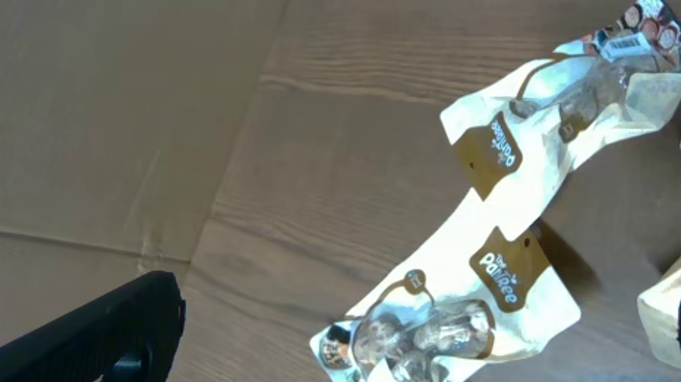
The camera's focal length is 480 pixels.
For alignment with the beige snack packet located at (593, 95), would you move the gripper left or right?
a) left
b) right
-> b)
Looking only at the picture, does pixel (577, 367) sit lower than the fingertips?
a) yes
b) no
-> a)
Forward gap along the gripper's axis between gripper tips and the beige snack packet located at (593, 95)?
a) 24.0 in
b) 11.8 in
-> b)
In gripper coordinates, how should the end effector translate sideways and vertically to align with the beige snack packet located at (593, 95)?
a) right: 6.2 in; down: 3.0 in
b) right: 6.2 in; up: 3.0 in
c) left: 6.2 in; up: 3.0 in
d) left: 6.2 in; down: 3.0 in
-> a)
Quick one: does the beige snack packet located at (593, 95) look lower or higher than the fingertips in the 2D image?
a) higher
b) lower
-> a)
